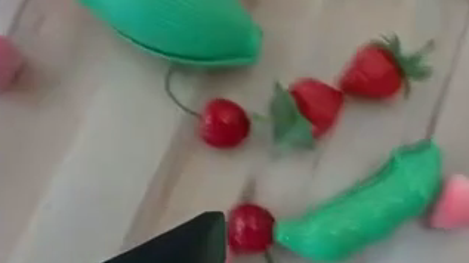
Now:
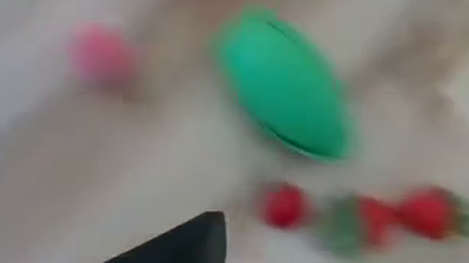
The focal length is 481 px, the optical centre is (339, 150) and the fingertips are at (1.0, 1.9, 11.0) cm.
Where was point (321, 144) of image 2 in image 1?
[232, 48]
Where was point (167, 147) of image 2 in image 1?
[86, 117]
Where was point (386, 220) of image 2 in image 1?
[335, 97]
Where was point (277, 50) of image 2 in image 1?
out of view
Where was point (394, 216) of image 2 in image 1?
[340, 90]
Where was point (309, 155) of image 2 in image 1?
[225, 63]
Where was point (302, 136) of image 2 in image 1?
[208, 49]
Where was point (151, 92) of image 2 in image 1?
[49, 75]
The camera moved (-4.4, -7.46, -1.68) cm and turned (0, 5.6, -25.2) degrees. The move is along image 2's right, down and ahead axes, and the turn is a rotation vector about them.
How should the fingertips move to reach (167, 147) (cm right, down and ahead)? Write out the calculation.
Match in image 1: (86, 117)
Lens distortion: small
With the camera's turn undone = (86, 117) rotated by (0, -5.6, 25.2) degrees = (65, -6)
Shift in y = -6 - 147 = -153 px
Pixels from centre = -6 - 150 = -156 px
Depth = (focal length * move down - pixels from centre * move ahead) / shift = (481 * (-7.46) - (-156) * (-1.68)) / (-153) = (-3588.26 - 262.08) / (-153) = -3850.34 / (-153) = 25.2 cm
Right of the camera = (x - centre x) * depth / focal length = (167 - 339) * 25.2 / 481 = -9.0 cm
Down from the camera = (y - centre y) * depth / focal length = (147 - 150) * 25.2 / 481 = -0.2 cm
From the fingertips = (right, down, depth) - fingertips = (-9.0, -0.2, 25.2) - (1.0, 1.9, 11.0) = (-10.0, -2.1, 14.2) cm
Is that point where the fingertips would close? no
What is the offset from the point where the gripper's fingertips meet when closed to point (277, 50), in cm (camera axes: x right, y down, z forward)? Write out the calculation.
Match in image 1: out of view, so can't triangulate
Depth by eye: about 23.3 cm
Right of the camera = (x - centre x) * depth / focal length = (277 - 339) * 23.3 / 481 = -3.0 cm
Down from the camera = (y - centre y) * depth / focal length = (50 - 150) * 23.3 / 481 = -4.8 cm
From the fingertips = (right, down, depth) - fingertips = (-3.0, -4.8, 23.3) - (1.0, 1.9, 11.0) = (-4.0, -6.7, 12.3) cm
Is that point where the fingertips would close? no
